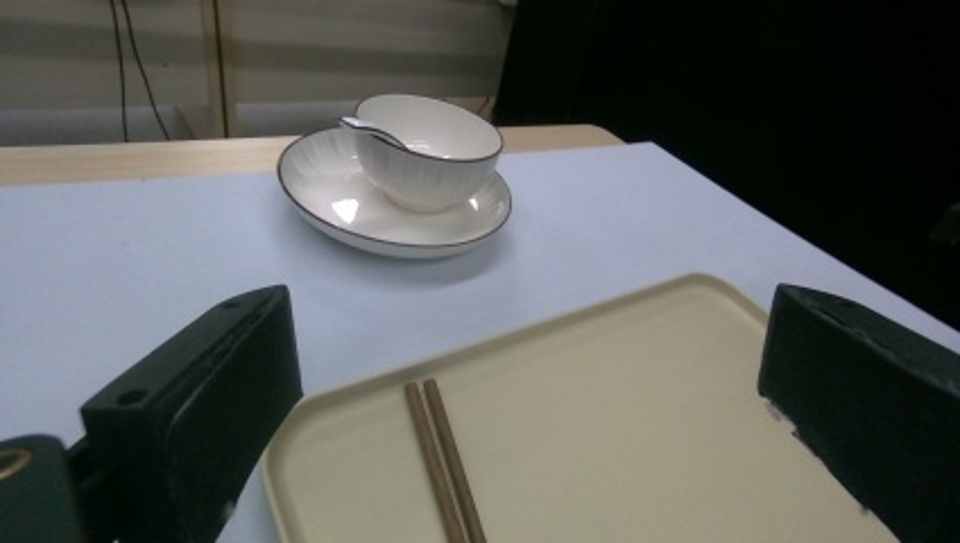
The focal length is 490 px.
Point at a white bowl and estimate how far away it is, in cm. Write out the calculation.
Position in the image: (429, 175)
Opposite edges: (358, 153), (499, 153)
Size in pixels = 499 - 358 = 141 px
Actual size: about 10.7 cm
Depth = focal length * actual size / size in pixels = 490 * 10.7 / 141 = 37.2 cm
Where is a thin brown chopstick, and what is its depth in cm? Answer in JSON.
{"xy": [415, 401], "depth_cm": 25.9}
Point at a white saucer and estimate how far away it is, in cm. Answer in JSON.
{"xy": [338, 200], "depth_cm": 38.2}
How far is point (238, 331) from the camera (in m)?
0.075
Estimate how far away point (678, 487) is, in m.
0.261
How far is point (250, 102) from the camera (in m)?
1.445
